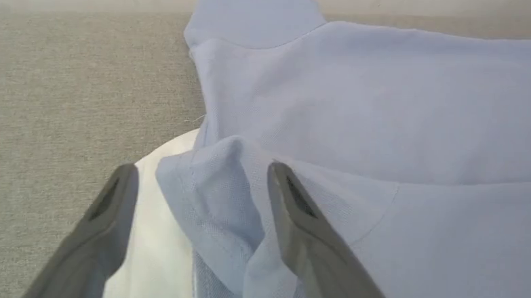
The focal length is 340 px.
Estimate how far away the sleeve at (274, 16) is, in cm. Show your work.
Actual size ≈ 12.7 cm
Opposite edges: (192, 15), (323, 17)
Size in pixels = √((323 − 192)² + (17 − 15)²) = 131 px
Distance from the camera = focal length × actual size / size in pixels = 340 × 12.7 / 131 = 33.0 cm
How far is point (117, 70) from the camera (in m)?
0.28
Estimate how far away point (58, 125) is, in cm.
24.0
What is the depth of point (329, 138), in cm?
24.6
